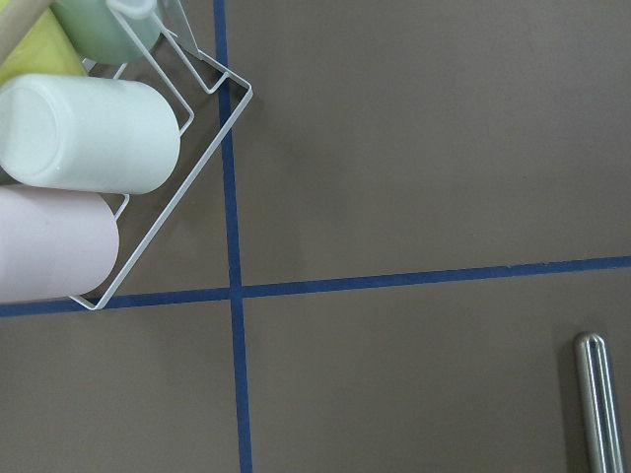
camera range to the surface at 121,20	25.9 cm
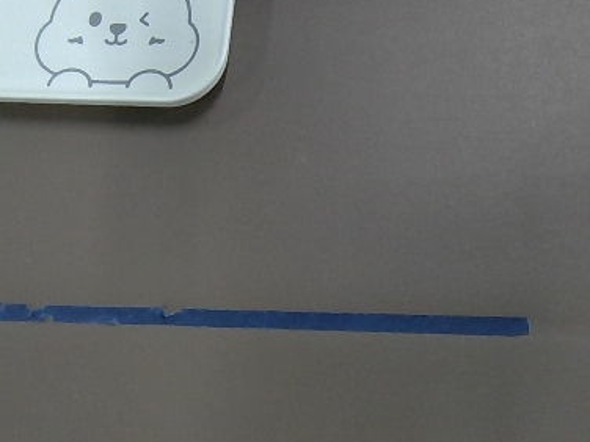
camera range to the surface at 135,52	44.3 cm
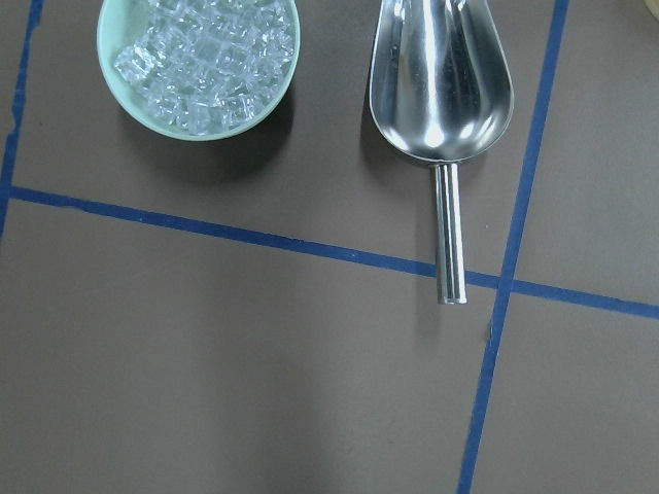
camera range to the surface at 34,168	37.6 cm
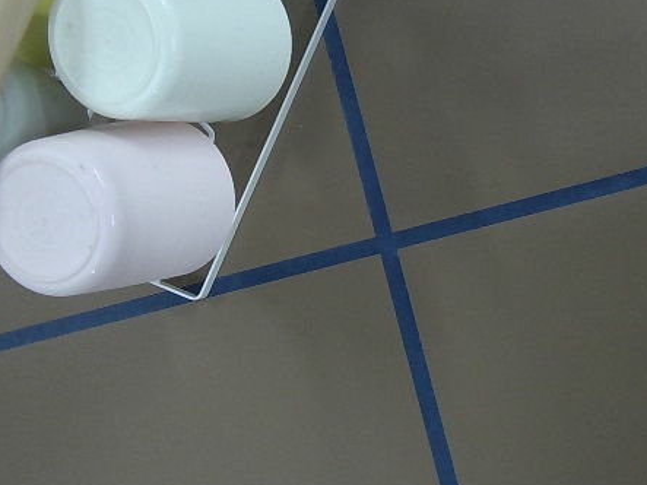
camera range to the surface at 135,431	40.0 cm
